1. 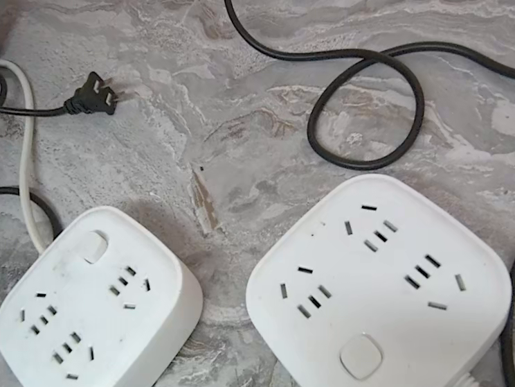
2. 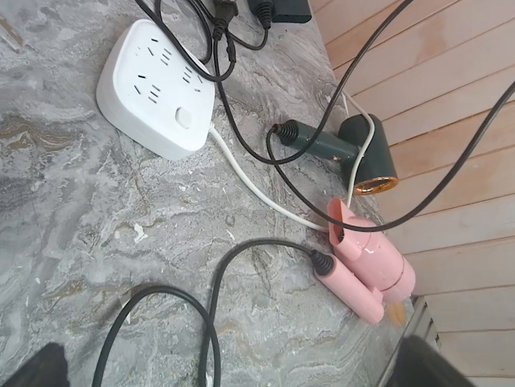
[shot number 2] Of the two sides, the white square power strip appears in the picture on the left.
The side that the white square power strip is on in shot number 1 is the right.
